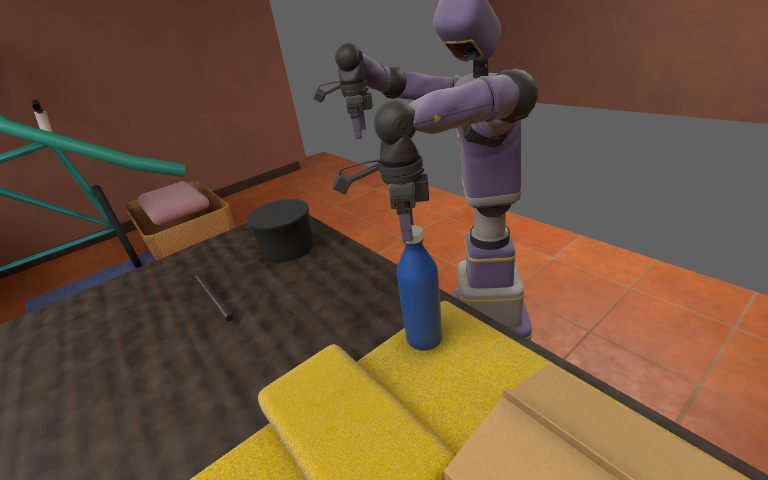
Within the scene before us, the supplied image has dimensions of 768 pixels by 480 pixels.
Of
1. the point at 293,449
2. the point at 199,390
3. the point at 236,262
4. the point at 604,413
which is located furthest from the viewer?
the point at 236,262

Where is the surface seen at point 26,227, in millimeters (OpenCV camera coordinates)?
(-2824, -99, 3090)

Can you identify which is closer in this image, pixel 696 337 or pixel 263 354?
pixel 263 354

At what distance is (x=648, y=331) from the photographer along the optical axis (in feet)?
6.090

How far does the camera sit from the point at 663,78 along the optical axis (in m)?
4.390

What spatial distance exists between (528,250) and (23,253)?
3.870 metres

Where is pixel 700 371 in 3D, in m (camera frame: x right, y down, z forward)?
(1.329, 0.552, 1.642)

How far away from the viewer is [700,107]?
424.3cm

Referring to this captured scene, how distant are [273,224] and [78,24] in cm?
306.2

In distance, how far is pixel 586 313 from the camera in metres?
2.004

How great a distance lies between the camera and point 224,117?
3.754 metres

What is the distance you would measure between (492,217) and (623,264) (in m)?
1.628

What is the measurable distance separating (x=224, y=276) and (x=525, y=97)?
934 millimetres

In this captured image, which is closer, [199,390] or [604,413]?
[604,413]

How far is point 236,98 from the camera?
3.766m

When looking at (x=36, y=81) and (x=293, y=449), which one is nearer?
(x=293, y=449)

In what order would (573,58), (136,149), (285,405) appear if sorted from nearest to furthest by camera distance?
(285,405), (136,149), (573,58)

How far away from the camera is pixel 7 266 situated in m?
2.489

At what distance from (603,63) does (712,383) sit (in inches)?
174.36

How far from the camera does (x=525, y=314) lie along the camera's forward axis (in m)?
1.333

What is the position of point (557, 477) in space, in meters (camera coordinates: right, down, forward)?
(0.182, 0.249, 0.411)

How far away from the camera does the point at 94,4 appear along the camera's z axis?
2915mm

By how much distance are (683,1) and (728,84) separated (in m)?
0.964
